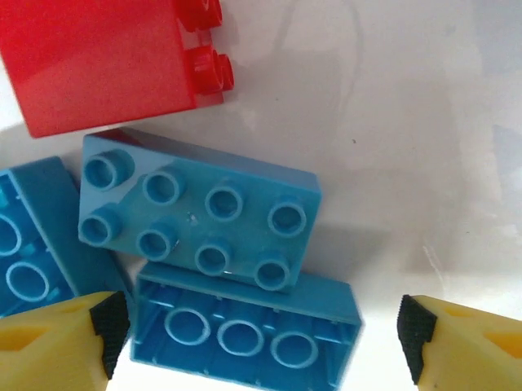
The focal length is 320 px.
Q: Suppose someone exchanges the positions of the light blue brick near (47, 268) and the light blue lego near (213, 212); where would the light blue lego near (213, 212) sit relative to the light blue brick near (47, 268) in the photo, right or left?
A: left
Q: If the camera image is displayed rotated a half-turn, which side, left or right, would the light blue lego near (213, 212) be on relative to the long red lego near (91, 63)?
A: left
